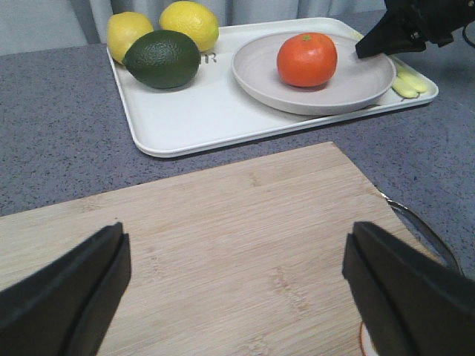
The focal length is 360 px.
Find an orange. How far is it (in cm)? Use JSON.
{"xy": [307, 57], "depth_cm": 41.5}
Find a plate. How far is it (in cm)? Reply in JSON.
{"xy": [360, 81], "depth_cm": 47.8}
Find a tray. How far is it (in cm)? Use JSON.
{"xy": [210, 114], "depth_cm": 40.6}
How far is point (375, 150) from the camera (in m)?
0.382
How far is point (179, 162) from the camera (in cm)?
34.9
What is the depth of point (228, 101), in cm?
42.7
